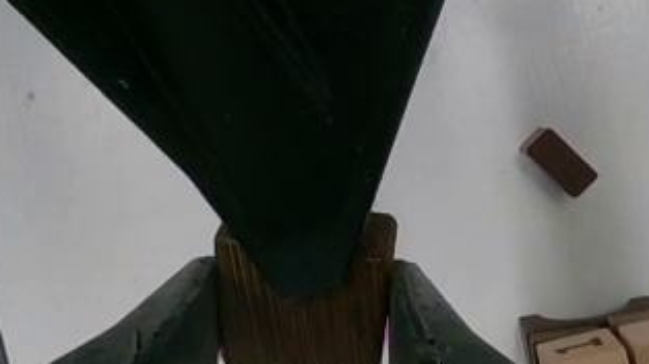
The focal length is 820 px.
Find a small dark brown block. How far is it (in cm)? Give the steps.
Position in the image: (548, 149)
Edge pixels: (532, 134), (586, 189)
Span in the image = √((586 - 532)² + (189 - 134)²) = 77 px
True span ≈ 3.2 cm
Distance from the camera = focal length × true span / span in the image = 820 × 3.2 / 77 = 34.1 cm
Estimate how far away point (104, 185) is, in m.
0.396
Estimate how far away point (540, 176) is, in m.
0.370
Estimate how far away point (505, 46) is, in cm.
36.7
